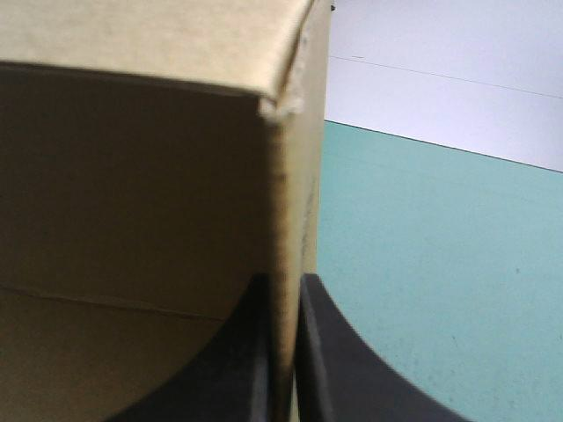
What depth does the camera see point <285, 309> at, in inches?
3.4in
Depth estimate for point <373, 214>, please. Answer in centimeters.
38.7cm
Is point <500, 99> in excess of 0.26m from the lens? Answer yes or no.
yes
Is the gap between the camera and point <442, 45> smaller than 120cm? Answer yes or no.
yes
